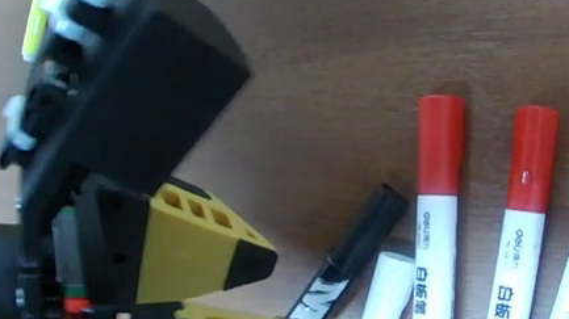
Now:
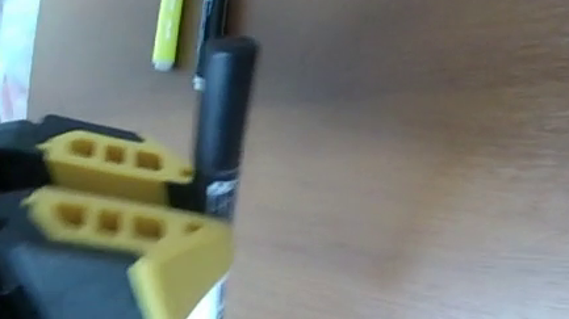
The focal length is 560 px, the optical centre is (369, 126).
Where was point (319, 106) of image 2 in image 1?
hidden
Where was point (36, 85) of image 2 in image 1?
out of view
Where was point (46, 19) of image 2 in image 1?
out of view
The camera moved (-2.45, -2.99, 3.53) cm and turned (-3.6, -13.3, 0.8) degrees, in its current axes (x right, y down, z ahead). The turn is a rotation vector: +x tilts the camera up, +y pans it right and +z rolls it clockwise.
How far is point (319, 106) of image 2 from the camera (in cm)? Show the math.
In image 1: hidden, so can't triangulate
Depth by eye ≈ 27.8 cm
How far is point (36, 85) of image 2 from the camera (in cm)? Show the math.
In image 1: out of view, so can't triangulate
Depth by eye ≈ 58.9 cm
